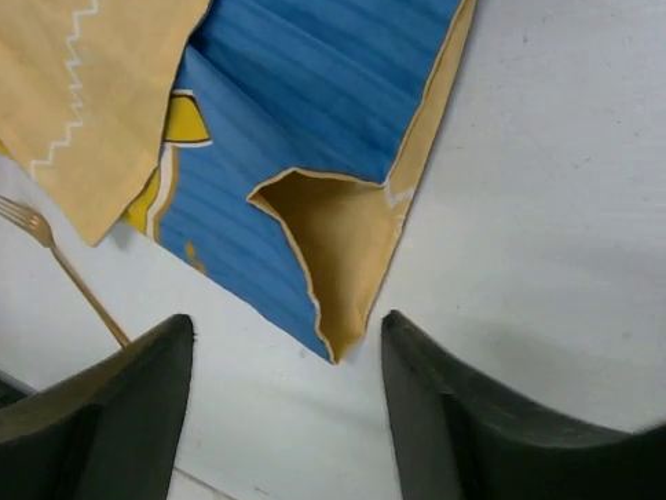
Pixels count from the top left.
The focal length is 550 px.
### Mirror this picture across its vertical midline: is the handle now left or right of centre?
Right

### Could the gripper sweep through the whole left half of the photo and hit the handle?
Yes

